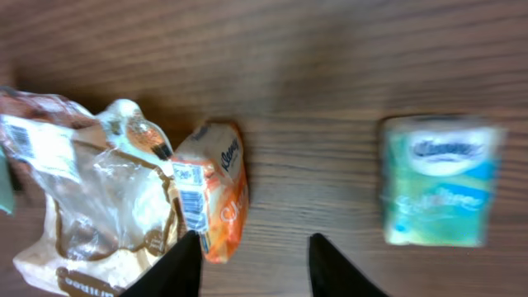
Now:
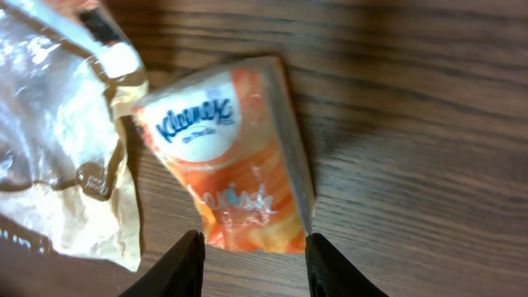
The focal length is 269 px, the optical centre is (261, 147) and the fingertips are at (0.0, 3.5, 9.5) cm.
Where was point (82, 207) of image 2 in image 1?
[147, 263]
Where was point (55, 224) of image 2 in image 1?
[128, 278]
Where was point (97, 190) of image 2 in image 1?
[157, 248]
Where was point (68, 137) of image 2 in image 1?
[140, 215]
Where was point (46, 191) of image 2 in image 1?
[127, 253]
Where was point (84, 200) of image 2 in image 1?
[148, 258]
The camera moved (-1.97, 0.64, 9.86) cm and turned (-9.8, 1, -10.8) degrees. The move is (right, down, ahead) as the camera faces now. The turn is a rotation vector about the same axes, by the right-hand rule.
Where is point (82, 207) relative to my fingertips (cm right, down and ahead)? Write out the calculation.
Same point in image 1: (147, 263)
Lens distortion: small
Without the rotation = (147, 263) rotated by (9.8, -1, 10.8) degrees = (132, 190)
Shift in x = 132 - 82 = 50 px
Pixels from centre = 132 - 261 = -129 px
Depth = (focal length * move right - pixels from centre * move ahead) / shift = (269 * (-1.97) - (-129) * 9.86) / 50 = (-529.93 - (-1271.94)) / 50 = 742.01 / 50 = 14.8 cm
Right of the camera ≈ -10.0 cm
Down from the camera ≈ 3.3 cm
Offset = (right, down, depth) - fingertips = (-10.0, 3.3, 14.8) - (0.0, 3.5, 9.5) = (-10.0, -0.2, 5.3) cm
Between the fingers? no
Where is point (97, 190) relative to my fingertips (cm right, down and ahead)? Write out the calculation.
Same point in image 1: (157, 248)
Lens distortion: small
Without the rotation = (157, 248) rotated by (9.8, -1, 10.8) degrees = (144, 178)
Shift in x = 144 - 97 = 47 px
Pixels from centre = 144 - 261 = -117 px
Depth = (focal length * move right - pixels from centre * move ahead) / shift = (269 * (-1.97) - (-117) * 9.86) / 47 = (-529.93 - (-1153.62)) / 47 = 623.69 / 47 = 13.3 cm
Right of the camera = (x - centre x) * depth / focal length = (97 - 261) * 13.3 / 269 = -8.1 cm
Down from the camera = (y - centre y) * depth / focal length = (190 - 147) * 13.3 / 269 = 2.1 cm
Offset = (right, down, depth) - fingertips = (-8.1, 2.1, 13.3) - (0.0, 3.5, 9.5) = (-8.1, -1.4, 3.8) cm
Between the fingers? no
